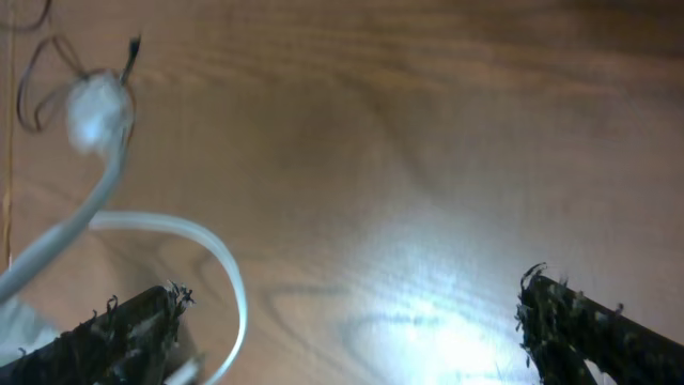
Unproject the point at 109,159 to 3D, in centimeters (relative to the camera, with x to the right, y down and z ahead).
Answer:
(-34.0, -4.6, 51.0)

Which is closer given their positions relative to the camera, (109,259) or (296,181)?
(296,181)

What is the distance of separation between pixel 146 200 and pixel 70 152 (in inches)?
9.07

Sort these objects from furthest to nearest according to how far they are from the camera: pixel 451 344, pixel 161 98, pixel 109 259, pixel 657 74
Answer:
pixel 109 259 > pixel 161 98 > pixel 451 344 > pixel 657 74

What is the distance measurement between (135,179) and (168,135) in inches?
3.76

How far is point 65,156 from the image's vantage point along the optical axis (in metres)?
0.581

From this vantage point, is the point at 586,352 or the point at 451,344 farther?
the point at 451,344

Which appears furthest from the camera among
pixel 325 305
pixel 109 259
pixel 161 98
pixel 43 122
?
pixel 43 122

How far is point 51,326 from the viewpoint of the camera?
63.6 centimetres

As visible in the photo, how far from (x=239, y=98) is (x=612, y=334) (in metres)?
0.367

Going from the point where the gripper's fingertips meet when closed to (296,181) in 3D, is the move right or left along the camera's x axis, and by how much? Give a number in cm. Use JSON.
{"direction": "left", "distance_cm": 4.1}

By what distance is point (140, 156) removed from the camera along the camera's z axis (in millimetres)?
468

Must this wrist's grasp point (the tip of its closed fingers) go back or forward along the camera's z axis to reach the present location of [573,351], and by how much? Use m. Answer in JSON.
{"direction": "back", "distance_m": 0.027}

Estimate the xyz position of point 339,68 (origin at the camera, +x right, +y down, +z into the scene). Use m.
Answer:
(0.000, -0.108, 0.308)

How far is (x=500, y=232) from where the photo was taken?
0.808 ft

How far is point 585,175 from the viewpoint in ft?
0.721

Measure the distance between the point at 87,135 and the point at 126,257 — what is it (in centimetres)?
20.9

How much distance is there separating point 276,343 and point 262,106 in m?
0.245

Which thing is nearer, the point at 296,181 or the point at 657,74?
the point at 657,74

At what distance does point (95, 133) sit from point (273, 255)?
1.258ft

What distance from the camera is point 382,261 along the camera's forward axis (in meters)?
0.294

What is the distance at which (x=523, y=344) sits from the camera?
0.281 feet

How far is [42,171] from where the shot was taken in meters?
0.630

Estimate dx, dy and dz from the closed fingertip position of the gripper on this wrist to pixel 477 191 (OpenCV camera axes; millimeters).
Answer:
(102, -34, 159)

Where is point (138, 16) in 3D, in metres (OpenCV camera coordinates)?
(-0.269, -0.234, 0.461)

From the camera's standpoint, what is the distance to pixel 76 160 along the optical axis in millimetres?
562

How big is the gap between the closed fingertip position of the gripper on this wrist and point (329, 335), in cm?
25.1
